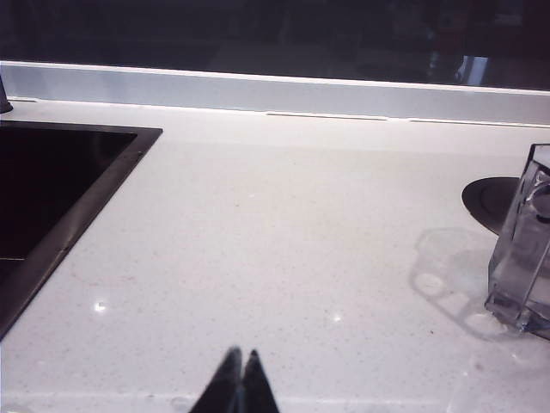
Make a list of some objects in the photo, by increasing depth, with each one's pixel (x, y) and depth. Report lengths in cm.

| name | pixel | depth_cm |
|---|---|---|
| black sink | [55, 179] | 39.8 |
| black round disc | [489, 200] | 40.4 |
| black faucet | [5, 106] | 57.9 |

